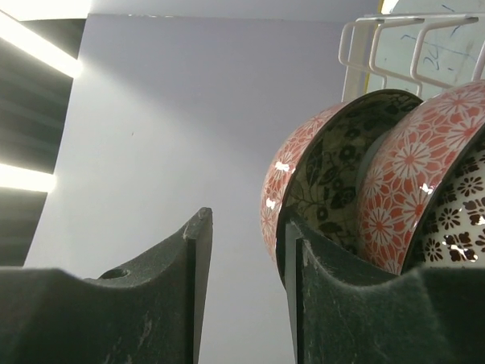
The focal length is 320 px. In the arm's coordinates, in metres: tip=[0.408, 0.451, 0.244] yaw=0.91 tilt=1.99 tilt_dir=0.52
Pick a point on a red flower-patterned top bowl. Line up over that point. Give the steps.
Red flower-patterned top bowl: at (418, 156)
Spot straight below the gripper: (267, 221)
Offset right in the image ≈ 0.002 m
Offset up in the image ≈ -0.043 m (measured in the arm's xy plane; from this camera angle, the point appears above the landing spot)
Image right, in the arm's axes = (cos(yaw), sin(yaw)) = (cos(0.91), sin(0.91)) = (0.614, 0.790)
Image up, in the arm's axes = (-sin(yaw), cos(yaw)) = (-0.790, 0.614)
Move = offset right × image right + offset up × image up = 0.002 × (0.614, 0.790) + (-0.043) × (-0.790, 0.614) = (0.035, -0.025) m
Target = tip + move = (0.408, 0.451) + (0.035, -0.025) = (0.443, 0.426) m
Distance to move = √(0.035² + (-0.025)²) = 0.043 m
Already lined up (within 0.02 m)? 0.043 ≥ 0.02, so no
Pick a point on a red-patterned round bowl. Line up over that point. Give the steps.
Red-patterned round bowl: at (311, 176)
Spot straight below the gripper: (267, 221)
Offset right in the image ≈ 0.036 m
Offset up in the image ≈ -0.007 m (measured in the arm's xy plane; from this camera angle, the point appears above the landing spot)
Image right, in the arm's axes = (cos(yaw), sin(yaw)) = (cos(0.91), sin(0.91)) = (0.614, 0.790)
Image up, in the arm's axes = (-sin(yaw), cos(yaw)) = (-0.790, 0.614)
Move = offset right × image right + offset up × image up = 0.036 × (0.614, 0.790) + (-0.007) × (-0.790, 0.614) = (0.028, 0.024) m
Target = tip + move = (0.408, 0.451) + (0.028, 0.024) = (0.436, 0.475) m
Distance to move = √(0.028² + 0.024²) = 0.037 m
Already lined up (within 0.02 m)? 0.037 ≥ 0.02, so no
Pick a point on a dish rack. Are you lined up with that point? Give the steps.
Dish rack: at (361, 34)
Spot straight below the gripper: (267, 221)
Offset right in the image ≈ 0.175 m
Offset up in the image ≈ -0.063 m (measured in the arm's xy plane; from this camera angle, the point appears above the landing spot)
Image right, in the arm's axes = (cos(yaw), sin(yaw)) = (cos(0.91), sin(0.91)) = (0.614, 0.790)
Image up, in the arm's axes = (-sin(yaw), cos(yaw)) = (-0.790, 0.614)
Move = offset right × image right + offset up × image up = 0.175 × (0.614, 0.790) + (-0.063) × (-0.790, 0.614) = (0.157, 0.100) m
Target = tip + move = (0.408, 0.451) + (0.157, 0.100) = (0.565, 0.551) m
Distance to move = √(0.157² + 0.100²) = 0.186 m
Lined up (within 0.02 m)? 0.186 ≥ 0.02, so no
